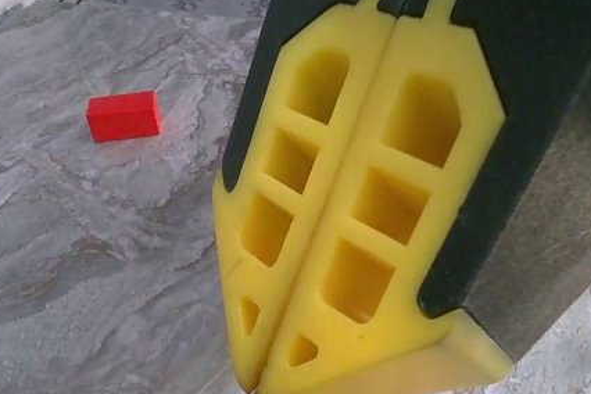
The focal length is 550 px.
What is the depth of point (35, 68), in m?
0.601
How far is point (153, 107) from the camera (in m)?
0.479
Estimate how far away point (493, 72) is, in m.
0.062
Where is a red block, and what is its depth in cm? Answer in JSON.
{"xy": [126, 115], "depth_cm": 47.8}
